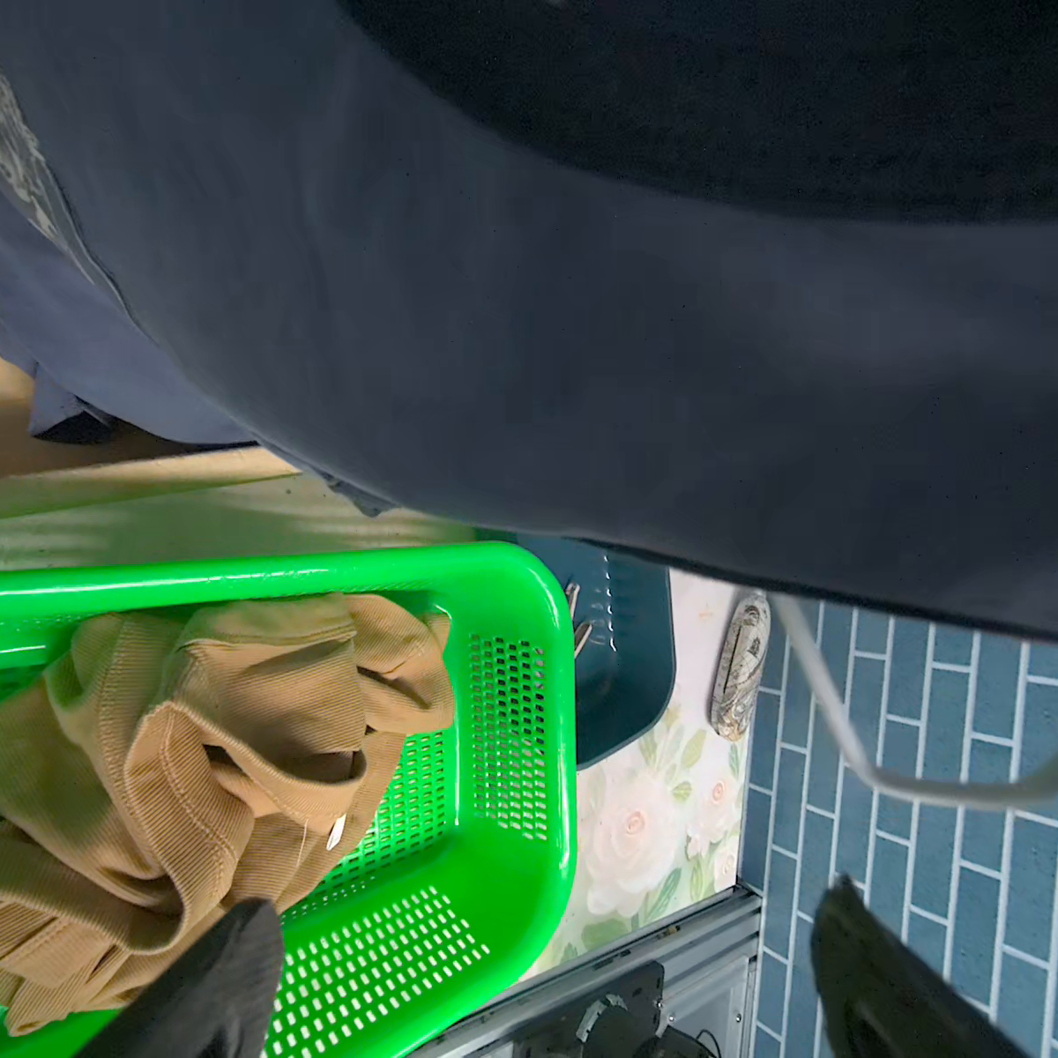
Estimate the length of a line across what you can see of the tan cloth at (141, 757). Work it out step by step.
True size ≈ 16.5 cm
Edges: (55, 664), (283, 909)
Size in pixels = √((283 − 55)² + (909 − 664)²) = 335 px
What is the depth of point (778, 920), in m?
0.766
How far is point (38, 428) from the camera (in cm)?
28.2
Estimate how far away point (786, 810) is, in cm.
76.9
